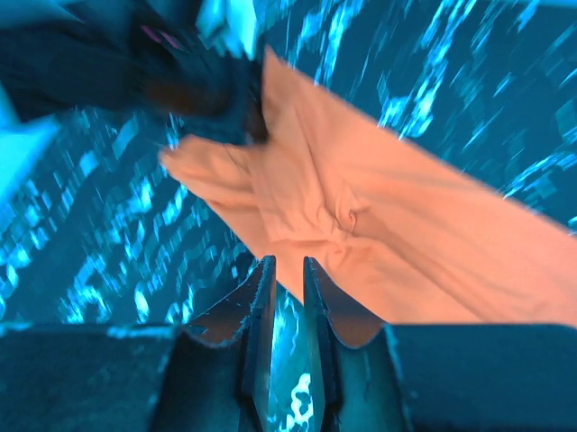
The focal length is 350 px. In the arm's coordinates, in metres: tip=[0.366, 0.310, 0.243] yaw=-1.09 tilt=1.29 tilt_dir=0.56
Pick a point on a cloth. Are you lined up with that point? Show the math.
Cloth: at (419, 242)
Going straight down, the gripper lands at: (353, 325)
Error right in the image ~ 0.074 m
Error up in the image ~ 0.081 m
Image right, in the arm's axes = (cos(yaw), sin(yaw)) = (cos(-1.09), sin(-1.09)) = (0.462, -0.887)
Image up, in the arm's axes = (-sin(yaw), cos(yaw)) = (0.887, 0.462)
Move = error right * image right + error up * image up = 0.074 * (0.462, -0.887) + 0.081 * (0.887, 0.462) = (0.106, -0.028) m
Target = tip + move = (0.366, 0.310) + (0.106, -0.028) = (0.472, 0.282) m
Distance to move = sqrt(0.106**2 + (-0.028)**2) = 0.110 m
Lined up (within 0.02 m)? 0.110 >= 0.02, so no
